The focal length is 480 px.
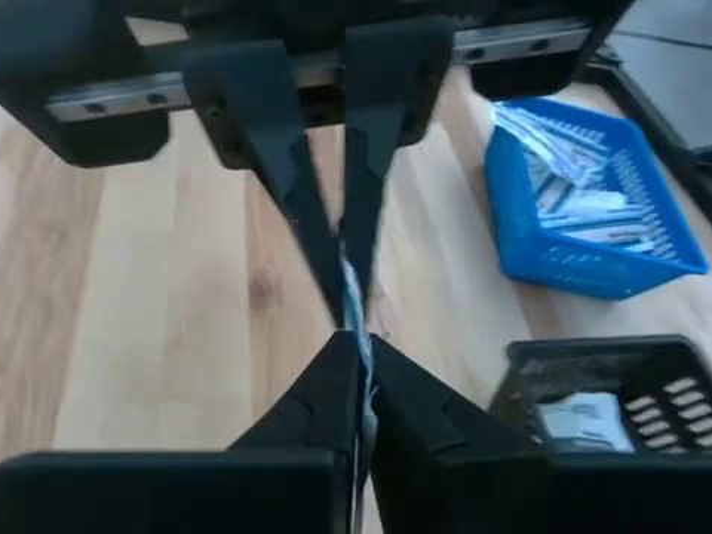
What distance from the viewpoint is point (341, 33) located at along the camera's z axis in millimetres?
132

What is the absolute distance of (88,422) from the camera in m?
0.20

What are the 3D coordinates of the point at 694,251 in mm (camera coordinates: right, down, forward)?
(205, -9, 311)

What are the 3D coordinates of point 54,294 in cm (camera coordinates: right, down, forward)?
(-15.5, 1.4, 23.2)

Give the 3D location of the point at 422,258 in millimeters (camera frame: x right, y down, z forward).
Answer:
(42, -5, 321)

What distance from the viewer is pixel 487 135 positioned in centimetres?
43.6

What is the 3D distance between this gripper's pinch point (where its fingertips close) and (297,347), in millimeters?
151

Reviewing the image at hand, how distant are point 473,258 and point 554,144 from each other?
0.387 feet

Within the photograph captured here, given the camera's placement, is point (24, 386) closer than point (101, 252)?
Yes

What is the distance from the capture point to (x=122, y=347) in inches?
8.91

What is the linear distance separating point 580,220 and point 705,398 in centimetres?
12.8

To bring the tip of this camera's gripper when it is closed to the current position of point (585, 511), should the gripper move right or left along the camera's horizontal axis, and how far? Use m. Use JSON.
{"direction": "right", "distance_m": 0.017}

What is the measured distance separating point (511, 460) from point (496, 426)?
25 mm

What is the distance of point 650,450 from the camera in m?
0.27

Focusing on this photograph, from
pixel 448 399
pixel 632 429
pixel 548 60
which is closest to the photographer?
pixel 448 399

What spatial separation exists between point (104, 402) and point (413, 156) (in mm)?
282

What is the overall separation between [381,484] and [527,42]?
0.14 m

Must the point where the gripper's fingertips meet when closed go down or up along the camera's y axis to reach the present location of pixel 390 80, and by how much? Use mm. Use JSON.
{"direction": "up", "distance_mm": 69}

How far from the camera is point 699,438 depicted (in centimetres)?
25.2

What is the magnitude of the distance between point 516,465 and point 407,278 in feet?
0.88

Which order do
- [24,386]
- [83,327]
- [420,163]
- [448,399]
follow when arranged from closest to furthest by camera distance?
[448,399] → [24,386] → [83,327] → [420,163]

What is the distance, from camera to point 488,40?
151 millimetres

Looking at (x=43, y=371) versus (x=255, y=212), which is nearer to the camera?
(x=43, y=371)

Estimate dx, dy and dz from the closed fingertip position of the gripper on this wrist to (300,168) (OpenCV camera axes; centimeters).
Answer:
(-1.5, -4.5, 1.8)

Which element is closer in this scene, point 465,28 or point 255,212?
point 465,28

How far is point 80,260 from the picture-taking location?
0.25 m

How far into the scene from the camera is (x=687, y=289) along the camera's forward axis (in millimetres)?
379
